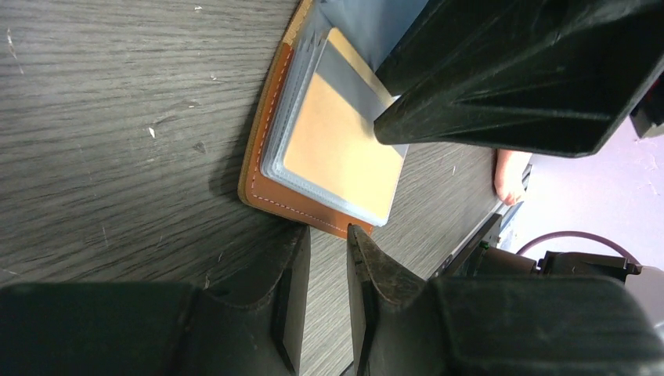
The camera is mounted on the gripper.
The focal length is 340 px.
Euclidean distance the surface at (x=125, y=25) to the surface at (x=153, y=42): 0.7 cm
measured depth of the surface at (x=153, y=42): 8.7 cm
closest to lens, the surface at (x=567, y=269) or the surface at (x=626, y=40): the surface at (x=626, y=40)
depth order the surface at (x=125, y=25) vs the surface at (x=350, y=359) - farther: the surface at (x=350, y=359)
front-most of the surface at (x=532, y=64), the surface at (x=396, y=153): the surface at (x=532, y=64)
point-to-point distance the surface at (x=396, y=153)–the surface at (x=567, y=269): 26.2 cm
